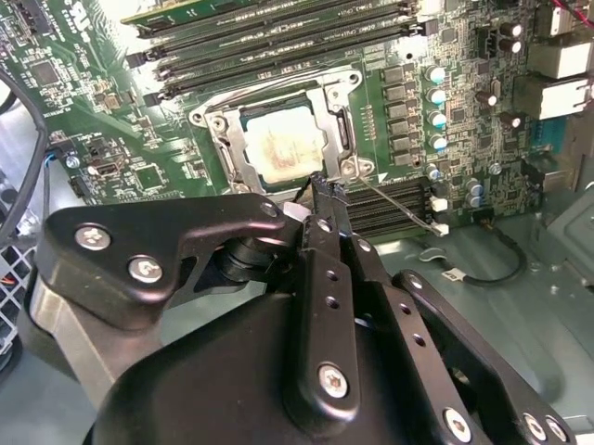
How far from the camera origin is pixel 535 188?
0.793 feet

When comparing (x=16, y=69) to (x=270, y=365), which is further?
(x=16, y=69)

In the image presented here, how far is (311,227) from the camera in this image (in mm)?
117

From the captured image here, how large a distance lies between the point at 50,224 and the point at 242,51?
6.31 inches

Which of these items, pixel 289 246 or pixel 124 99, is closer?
pixel 289 246

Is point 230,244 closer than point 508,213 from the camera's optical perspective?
Yes

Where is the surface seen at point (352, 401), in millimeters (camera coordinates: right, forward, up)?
(9, 61, -30)

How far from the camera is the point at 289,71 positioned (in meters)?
0.204

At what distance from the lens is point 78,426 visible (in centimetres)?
19.5

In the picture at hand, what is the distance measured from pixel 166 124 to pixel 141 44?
1.76 inches

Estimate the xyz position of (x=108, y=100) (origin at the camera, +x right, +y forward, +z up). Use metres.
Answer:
(-0.108, 0.211, 0.069)

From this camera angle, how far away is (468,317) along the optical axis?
20.4cm

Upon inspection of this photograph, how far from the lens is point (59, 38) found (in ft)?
0.640

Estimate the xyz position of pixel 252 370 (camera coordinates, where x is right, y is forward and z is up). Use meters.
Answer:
(-0.007, 0.065, -0.026)

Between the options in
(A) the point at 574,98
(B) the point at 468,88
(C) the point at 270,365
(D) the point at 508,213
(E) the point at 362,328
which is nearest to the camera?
(C) the point at 270,365

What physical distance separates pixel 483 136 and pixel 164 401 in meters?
0.234

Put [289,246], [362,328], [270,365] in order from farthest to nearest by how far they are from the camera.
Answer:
1. [289,246]
2. [362,328]
3. [270,365]

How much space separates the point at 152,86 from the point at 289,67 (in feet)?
0.256

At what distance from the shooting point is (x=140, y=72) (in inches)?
7.97

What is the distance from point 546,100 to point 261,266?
0.577 feet

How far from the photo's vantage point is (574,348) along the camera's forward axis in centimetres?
17.3

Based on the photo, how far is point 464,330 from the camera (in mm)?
102

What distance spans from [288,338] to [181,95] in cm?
17.9
